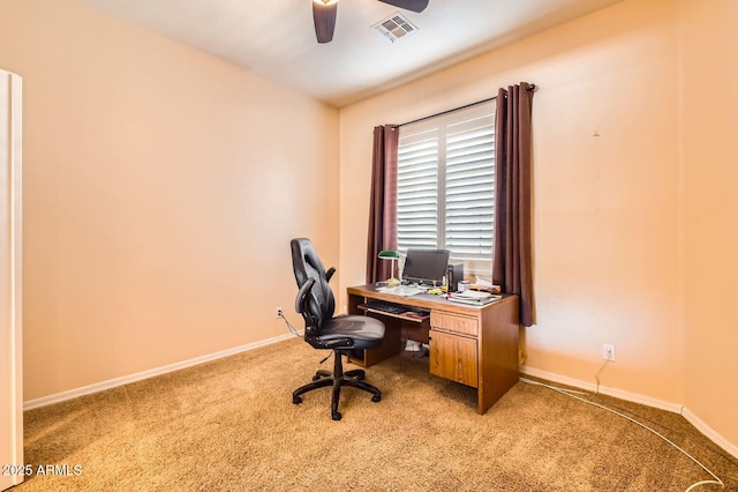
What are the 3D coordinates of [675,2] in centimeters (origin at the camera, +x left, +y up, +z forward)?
(-194, 154, 205)

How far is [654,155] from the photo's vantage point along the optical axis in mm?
2100

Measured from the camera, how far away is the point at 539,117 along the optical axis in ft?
8.36

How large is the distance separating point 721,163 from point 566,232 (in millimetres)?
880

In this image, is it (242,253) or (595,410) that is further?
(242,253)

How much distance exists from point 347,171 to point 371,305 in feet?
6.57

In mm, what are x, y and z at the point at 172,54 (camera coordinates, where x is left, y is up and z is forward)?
(1648, 1600, 2705)

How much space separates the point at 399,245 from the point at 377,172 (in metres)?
0.83

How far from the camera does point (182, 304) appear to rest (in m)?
2.81

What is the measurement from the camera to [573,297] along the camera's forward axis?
2.41m

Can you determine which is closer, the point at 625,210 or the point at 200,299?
the point at 625,210

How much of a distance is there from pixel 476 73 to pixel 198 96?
2.49 metres

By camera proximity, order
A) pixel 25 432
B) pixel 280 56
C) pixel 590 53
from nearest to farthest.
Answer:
pixel 25 432 → pixel 590 53 → pixel 280 56

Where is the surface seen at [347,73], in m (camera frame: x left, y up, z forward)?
(0.21, 1.72, 3.22)

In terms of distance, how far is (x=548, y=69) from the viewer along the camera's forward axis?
2514 mm

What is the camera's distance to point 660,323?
210 cm

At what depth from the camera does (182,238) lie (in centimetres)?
279

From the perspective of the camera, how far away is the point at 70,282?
2250 millimetres

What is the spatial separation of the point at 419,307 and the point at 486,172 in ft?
4.33

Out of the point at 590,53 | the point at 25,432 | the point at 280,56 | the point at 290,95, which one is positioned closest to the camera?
the point at 25,432

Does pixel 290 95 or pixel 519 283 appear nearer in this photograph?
pixel 519 283

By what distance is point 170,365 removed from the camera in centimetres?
271

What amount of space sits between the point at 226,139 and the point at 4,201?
1807 mm
